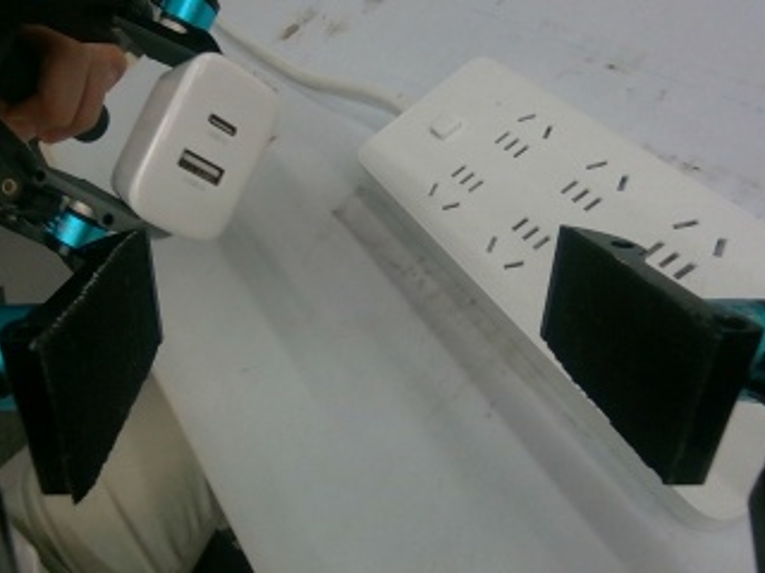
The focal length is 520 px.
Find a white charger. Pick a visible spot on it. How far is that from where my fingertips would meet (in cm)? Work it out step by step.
Where the fingertips would meet: at (351, 316), depth: about 11.2 cm
White charger: at (197, 144), depth: about 14.2 cm
Forward = object depth - fingertip depth = 14.2 - 11.2 = 3.0 cm
Right of the fingertips: about -4.0 cm
Down from the fingertips: about -4.5 cm
Total distance = sqrt(forward^2 + right^2 + down^2) = sqrt(3.0^2 + (-4.0)^2 + (-4.5)^2) = 6.7 cm
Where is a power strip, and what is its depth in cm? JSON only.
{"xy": [498, 168], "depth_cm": 23.3}
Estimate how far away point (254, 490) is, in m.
0.244
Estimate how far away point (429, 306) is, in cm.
24.9
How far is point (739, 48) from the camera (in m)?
0.242
